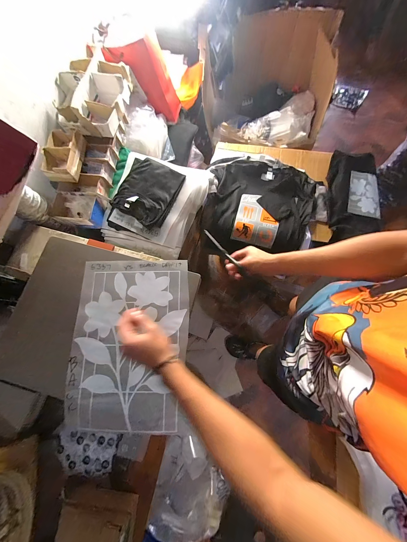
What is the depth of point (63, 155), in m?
0.721
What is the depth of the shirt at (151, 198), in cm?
78.3
